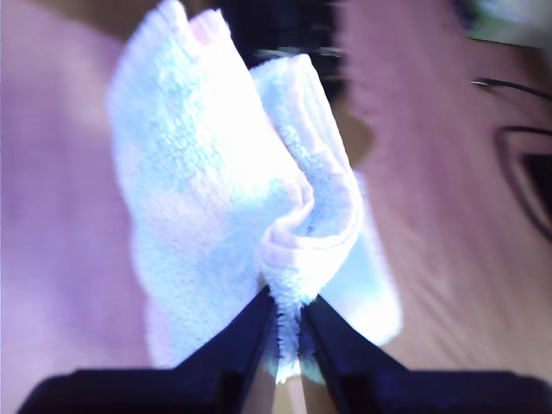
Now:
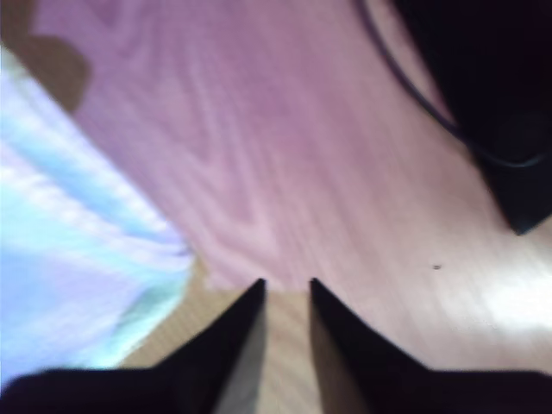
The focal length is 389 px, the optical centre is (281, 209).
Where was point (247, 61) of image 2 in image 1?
[436, 181]
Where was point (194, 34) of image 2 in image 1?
[408, 161]
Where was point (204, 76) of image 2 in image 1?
[413, 184]
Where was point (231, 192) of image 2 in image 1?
[426, 254]
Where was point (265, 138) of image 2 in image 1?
[445, 228]
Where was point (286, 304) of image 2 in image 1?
[459, 337]
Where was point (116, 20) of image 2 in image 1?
[371, 145]
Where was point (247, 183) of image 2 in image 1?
[435, 251]
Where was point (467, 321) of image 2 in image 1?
out of view
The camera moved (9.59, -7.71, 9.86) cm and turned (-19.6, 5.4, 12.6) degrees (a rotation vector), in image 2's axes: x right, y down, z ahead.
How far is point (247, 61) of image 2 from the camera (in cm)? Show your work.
Same point in image 1: (436, 181)
Lens distortion: small
With the camera's turn undone = (436, 181) rotated by (19.6, -5.4, -12.6) degrees = (383, 9)
Disparity in x = 383 - 247 = 136 px
Pixels from centre = 383 - 281 = 102 px
Depth = (focal length * move right - pixels from centre * move ahead) / disparity = (389 * 9.59 - 102 * 9.86) / 136 = (3730.51 - 1005.72) / 136 = 2724.79 / 136 = 20.0 cm
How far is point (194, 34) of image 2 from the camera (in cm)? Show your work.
Same point in image 1: (408, 161)
Lens distortion: small
With the camera's turn undone = (408, 161) rotated by (19.6, -5.4, -12.6) degrees = (351, -8)
Disparity in x = 351 - 194 = 157 px
Pixels from centre = 351 - 281 = 70 px
Depth = (focal length * move right - pixels from centre * move ahead) / disparity = (389 * 9.59 - 70 * 9.86) / 157 = (3730.51 - 690.2) / 157 = 3040.31 / 157 = 19.4 cm
